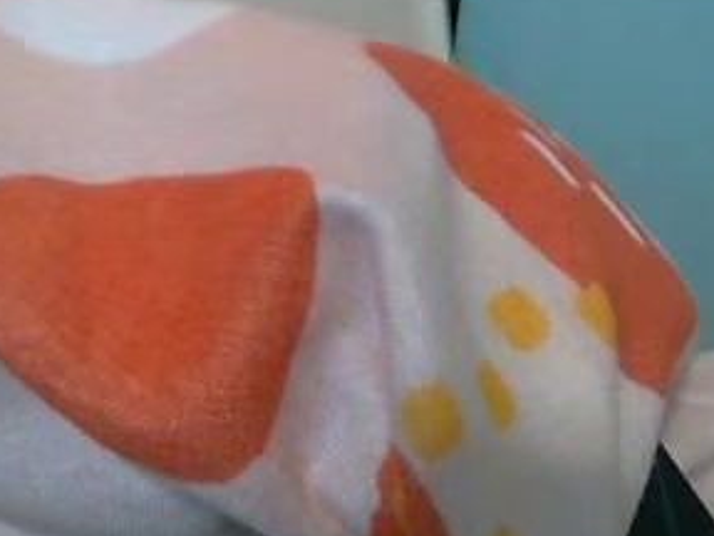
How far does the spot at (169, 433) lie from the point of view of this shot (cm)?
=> 6.2 cm
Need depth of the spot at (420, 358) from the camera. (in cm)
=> 6.5 cm
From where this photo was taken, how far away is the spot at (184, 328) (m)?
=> 0.063 m
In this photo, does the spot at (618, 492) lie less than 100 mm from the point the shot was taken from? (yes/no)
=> Yes
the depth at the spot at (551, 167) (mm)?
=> 79 mm
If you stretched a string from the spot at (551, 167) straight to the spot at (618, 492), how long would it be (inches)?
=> 1.0 in
